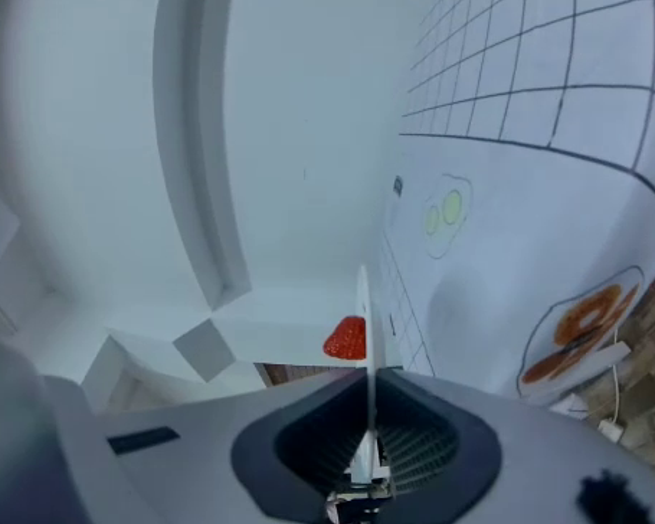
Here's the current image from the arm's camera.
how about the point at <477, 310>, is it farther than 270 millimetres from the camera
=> Nope.
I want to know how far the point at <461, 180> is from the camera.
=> 217 millimetres.
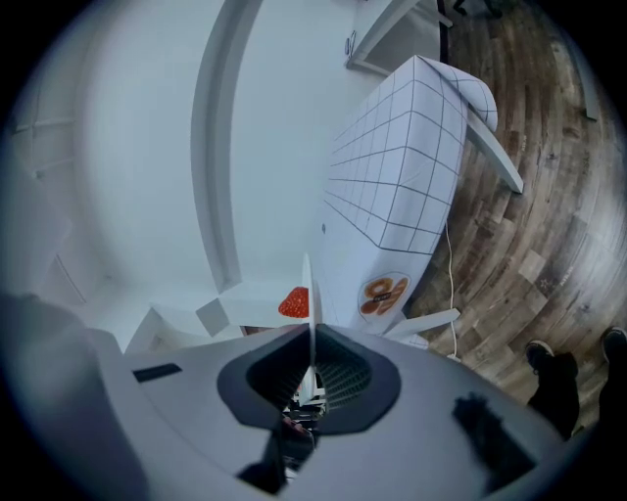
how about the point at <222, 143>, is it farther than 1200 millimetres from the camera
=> Nope.
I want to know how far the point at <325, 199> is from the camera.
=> 750 millimetres.
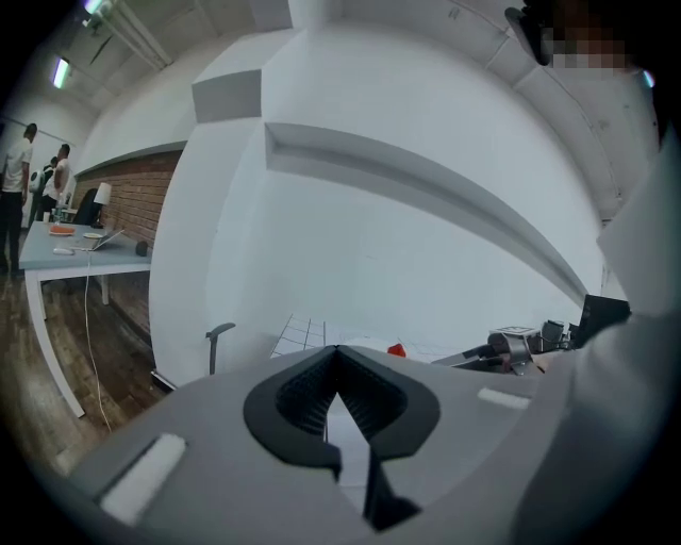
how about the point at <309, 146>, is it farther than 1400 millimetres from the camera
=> Nope.
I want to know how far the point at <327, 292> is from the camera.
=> 680 millimetres.
